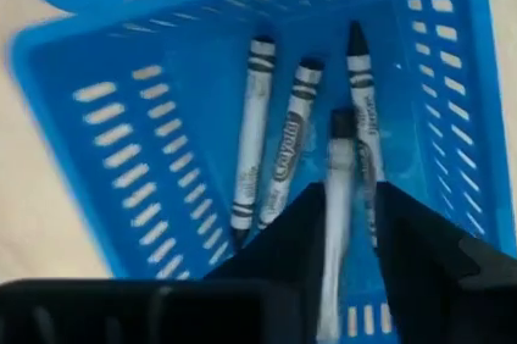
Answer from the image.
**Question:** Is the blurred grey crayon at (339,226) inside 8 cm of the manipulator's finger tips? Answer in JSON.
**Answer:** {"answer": true}

